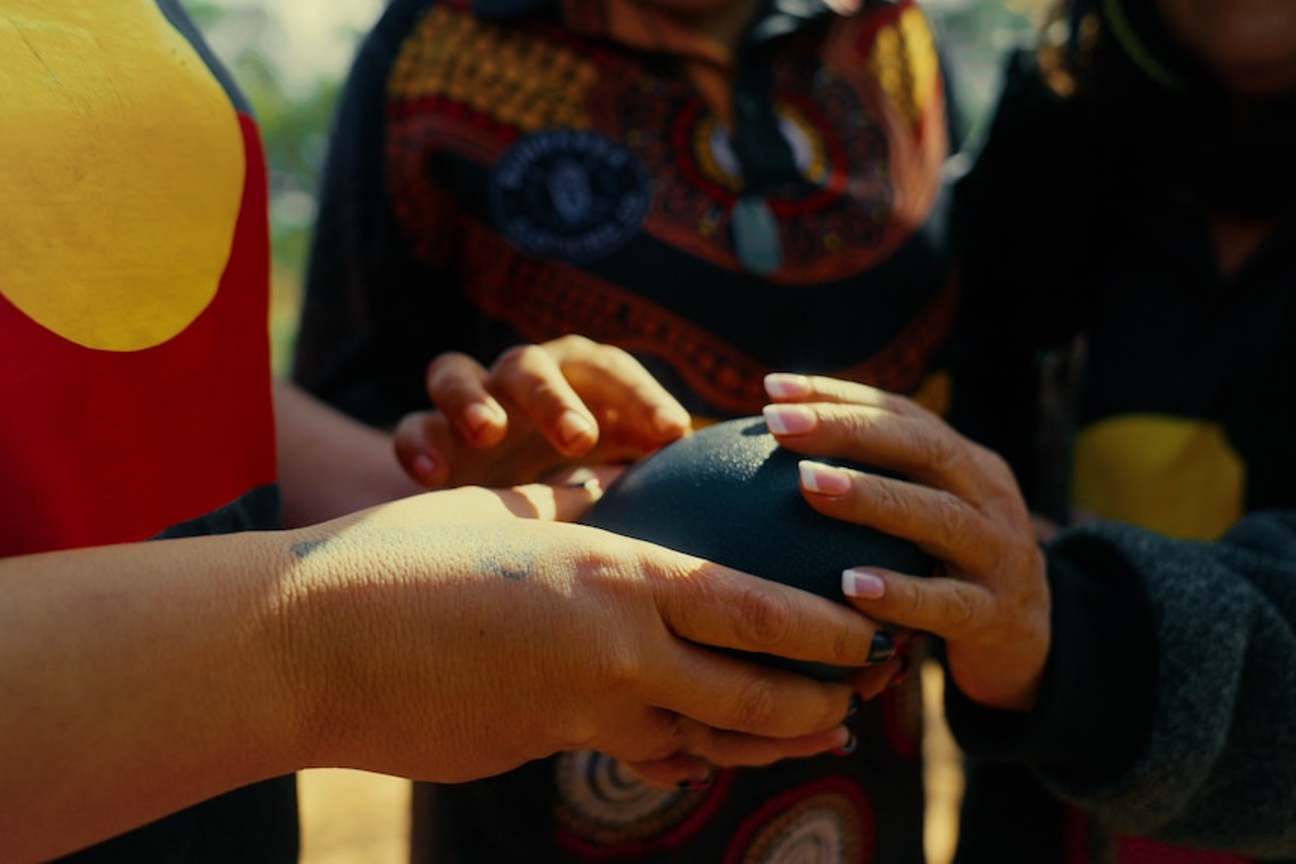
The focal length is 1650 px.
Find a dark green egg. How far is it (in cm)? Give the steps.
Location: (747, 517)
Opposite edges: (627, 469), (922, 574)
Span in the image = √((922 − 627)² + (574 − 469)²) = 313 px
Real span ≈ 9.5 cm
Distance = focal length × real span / span in the image = 1650 × 9.5 / 313 = 50.1 cm
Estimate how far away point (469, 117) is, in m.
0.67
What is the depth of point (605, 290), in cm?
65.8
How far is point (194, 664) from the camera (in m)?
0.40
